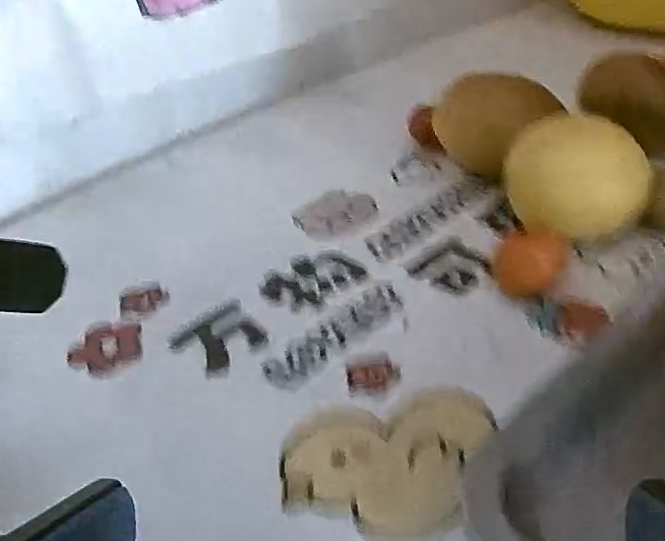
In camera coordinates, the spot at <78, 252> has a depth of 35.2 cm.
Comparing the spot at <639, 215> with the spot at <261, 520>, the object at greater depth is the spot at <639, 215>.
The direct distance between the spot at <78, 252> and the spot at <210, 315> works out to 9.2 cm.
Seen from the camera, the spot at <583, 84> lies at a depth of 38.1 cm.
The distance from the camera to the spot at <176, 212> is 37.5 cm.
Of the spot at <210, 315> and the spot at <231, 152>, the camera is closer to the spot at <210, 315>.
